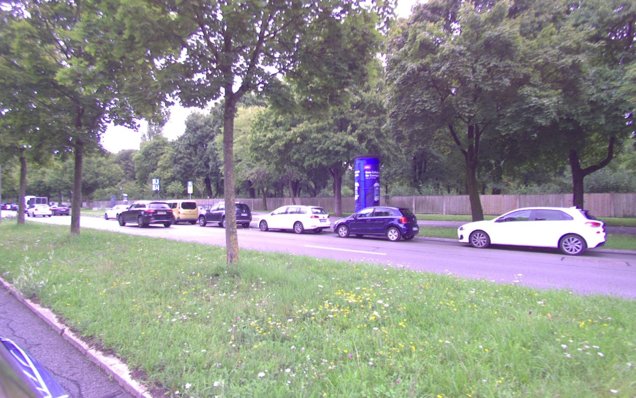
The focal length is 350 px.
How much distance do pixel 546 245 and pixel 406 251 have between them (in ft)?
14.8

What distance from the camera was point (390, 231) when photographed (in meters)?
14.4

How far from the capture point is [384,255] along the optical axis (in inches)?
395

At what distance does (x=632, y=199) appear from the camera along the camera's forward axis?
26.1 meters

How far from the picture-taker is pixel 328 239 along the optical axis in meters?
15.0

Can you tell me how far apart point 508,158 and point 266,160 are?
1567 centimetres

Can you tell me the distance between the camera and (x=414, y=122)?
45.7 ft

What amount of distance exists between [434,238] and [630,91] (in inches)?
329

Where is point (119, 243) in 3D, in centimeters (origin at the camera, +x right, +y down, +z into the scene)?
(-632, 136, 1086)

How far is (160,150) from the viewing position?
78060 millimetres

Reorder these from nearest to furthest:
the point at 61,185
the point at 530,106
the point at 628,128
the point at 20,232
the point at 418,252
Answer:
the point at 418,252, the point at 530,106, the point at 20,232, the point at 628,128, the point at 61,185

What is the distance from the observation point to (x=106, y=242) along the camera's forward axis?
10749mm

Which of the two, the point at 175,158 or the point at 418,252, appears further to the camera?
the point at 175,158

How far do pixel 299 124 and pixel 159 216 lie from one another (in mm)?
11036

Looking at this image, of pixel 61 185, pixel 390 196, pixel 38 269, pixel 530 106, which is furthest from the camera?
pixel 61 185

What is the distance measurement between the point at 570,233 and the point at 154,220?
1928 centimetres

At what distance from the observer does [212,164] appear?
192 feet

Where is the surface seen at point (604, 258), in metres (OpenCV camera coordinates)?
(8.12, 1.64, 10.09)

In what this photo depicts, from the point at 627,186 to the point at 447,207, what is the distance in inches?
515

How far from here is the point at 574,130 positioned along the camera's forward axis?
1702 centimetres

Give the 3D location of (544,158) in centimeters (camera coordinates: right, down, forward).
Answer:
(1491, -258, 2334)

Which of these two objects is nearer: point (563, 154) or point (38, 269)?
point (38, 269)

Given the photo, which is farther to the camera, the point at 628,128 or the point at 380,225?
the point at 628,128
